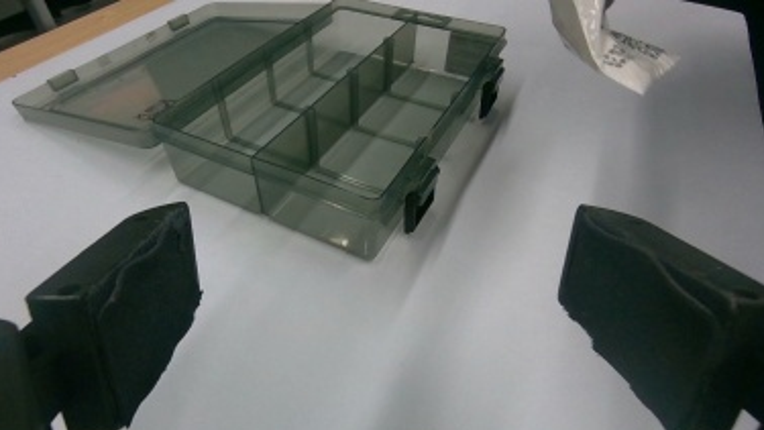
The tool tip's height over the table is 7.9 centimeters.
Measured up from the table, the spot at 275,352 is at 0.0 centimeters.
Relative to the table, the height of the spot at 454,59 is 1.7 centimeters.
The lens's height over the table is 16.3 centimeters.
